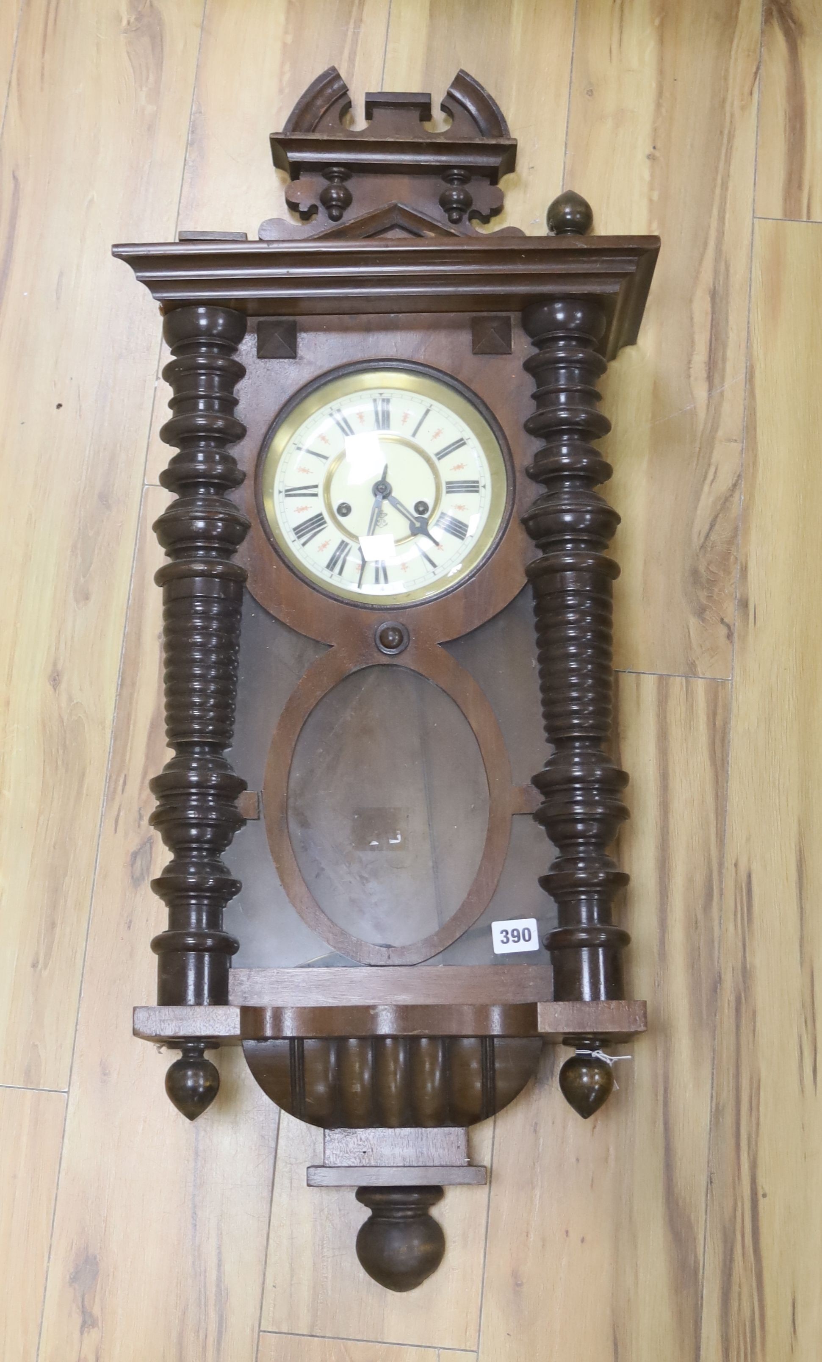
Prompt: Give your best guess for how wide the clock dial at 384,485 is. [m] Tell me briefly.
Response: The clock dial at 384,485: about 0.18m.

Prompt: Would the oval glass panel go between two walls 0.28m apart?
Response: Yes

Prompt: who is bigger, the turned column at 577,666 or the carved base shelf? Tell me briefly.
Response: That would be the turned column.

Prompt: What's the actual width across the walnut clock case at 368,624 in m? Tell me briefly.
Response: Around 0.32m across.

